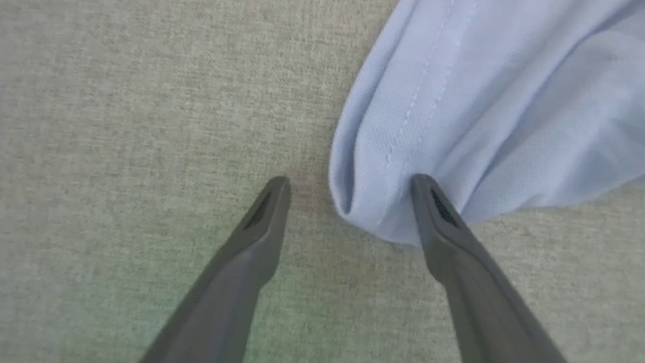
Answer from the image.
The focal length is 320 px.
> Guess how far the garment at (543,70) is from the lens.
Roughly 9.4 centimeters.
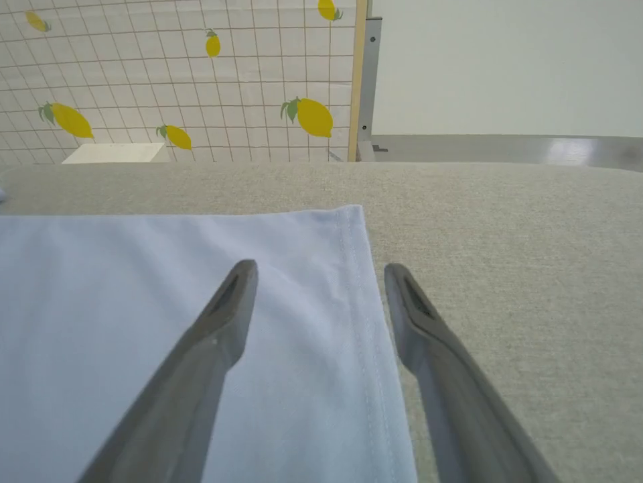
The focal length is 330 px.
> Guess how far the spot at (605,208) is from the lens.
Roughly 25.5 centimeters.
